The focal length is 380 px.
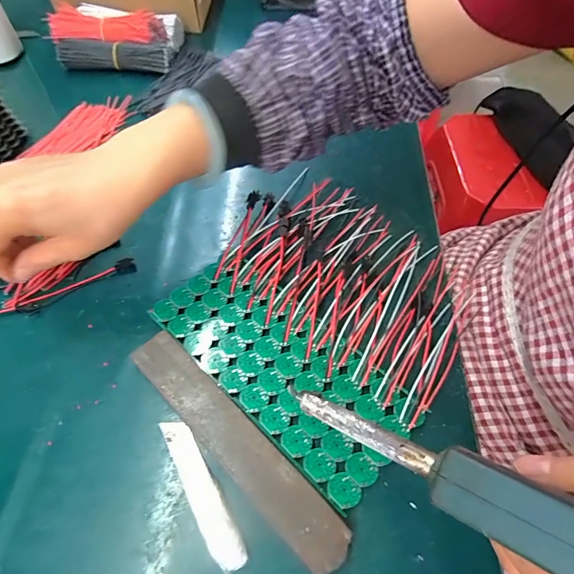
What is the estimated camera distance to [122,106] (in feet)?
1.589

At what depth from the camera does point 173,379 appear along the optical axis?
10.88 inches

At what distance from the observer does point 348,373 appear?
0.291 metres

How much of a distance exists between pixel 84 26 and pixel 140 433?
56.7 centimetres

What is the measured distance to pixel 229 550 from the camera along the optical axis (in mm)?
222

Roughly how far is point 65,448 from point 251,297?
0.598 feet

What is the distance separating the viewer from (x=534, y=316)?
0.277m

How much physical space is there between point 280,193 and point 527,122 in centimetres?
68.4

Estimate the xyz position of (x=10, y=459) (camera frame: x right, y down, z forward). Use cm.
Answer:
(-20.0, 12.5, 25.5)

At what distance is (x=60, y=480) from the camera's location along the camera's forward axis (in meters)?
0.247

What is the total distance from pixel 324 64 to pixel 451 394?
26.4 centimetres

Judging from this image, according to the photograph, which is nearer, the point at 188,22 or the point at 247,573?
the point at 247,573

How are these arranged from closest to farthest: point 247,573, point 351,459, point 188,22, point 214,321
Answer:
point 247,573 < point 351,459 < point 214,321 < point 188,22

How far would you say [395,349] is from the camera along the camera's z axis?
11.94 inches

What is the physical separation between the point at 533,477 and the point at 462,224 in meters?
0.753

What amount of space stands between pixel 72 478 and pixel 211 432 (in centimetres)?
10.2

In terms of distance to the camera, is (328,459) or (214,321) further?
(214,321)

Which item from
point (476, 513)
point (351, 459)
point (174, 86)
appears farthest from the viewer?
point (174, 86)

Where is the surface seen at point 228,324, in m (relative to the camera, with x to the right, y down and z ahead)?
(-0.049, 0.032, 0.312)

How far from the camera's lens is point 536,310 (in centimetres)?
27.2

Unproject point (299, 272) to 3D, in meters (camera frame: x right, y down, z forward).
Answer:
(0.010, -0.012, 0.337)

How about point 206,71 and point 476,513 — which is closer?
point 476,513

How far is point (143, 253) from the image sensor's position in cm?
35.8
